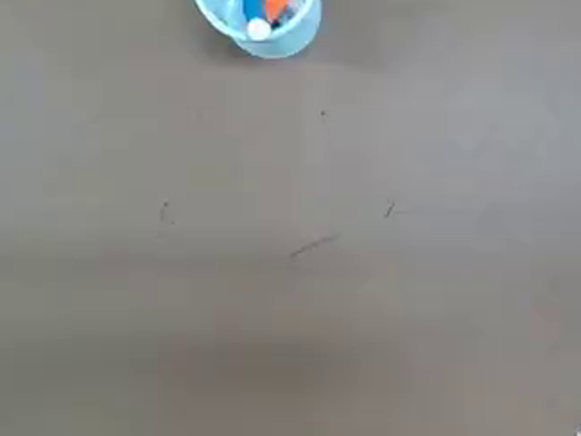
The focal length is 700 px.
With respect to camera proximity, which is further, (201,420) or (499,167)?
(201,420)

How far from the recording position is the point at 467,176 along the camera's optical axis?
0.585 metres

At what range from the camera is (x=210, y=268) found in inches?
24.34

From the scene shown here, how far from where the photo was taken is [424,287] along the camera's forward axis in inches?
23.40

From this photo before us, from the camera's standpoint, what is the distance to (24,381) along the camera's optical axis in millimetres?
646

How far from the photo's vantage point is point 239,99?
1.995 feet

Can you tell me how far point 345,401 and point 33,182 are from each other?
1.084ft

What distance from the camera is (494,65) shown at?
577mm

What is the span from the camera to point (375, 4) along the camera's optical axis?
58.9cm

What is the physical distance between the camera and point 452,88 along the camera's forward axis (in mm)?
583

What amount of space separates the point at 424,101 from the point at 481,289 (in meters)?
0.170

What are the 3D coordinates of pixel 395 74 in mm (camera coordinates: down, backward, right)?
(-121, -589, 90)

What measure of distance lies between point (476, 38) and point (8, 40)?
39.5cm

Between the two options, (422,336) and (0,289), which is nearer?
(422,336)

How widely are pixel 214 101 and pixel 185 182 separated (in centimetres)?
7.3

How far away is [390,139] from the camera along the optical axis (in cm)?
59.2

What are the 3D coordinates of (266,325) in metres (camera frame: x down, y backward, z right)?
(0.095, -0.615, -0.020)

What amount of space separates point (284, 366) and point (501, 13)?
35.7 cm

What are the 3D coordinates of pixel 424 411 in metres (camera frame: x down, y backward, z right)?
(0.172, -0.600, 0.119)

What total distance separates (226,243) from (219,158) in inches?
2.86
